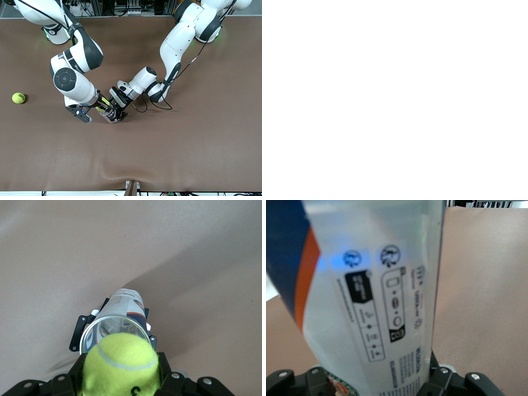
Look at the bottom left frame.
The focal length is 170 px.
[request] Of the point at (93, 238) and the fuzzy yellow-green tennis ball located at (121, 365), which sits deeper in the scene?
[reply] Probably the point at (93, 238).
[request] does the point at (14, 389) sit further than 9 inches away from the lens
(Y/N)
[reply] N
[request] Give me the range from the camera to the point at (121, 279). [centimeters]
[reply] The depth is 36.7 centimeters.
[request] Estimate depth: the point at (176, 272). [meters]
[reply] Close to 0.355 meters.
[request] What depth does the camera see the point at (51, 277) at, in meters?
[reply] The point at (51, 277) sits about 0.375 meters away.
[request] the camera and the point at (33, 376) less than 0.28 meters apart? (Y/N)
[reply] N
